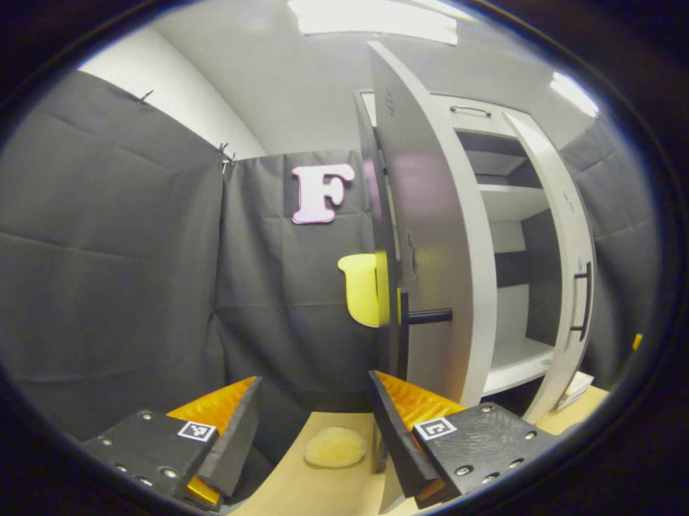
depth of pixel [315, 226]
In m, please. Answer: 0.929 m
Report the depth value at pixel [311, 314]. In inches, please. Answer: 32.2 in
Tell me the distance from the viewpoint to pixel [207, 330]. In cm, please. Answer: 72.6 cm
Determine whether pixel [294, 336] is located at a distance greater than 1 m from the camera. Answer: nope
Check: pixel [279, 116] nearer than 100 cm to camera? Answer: nope
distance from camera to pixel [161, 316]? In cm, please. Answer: 52.9 cm
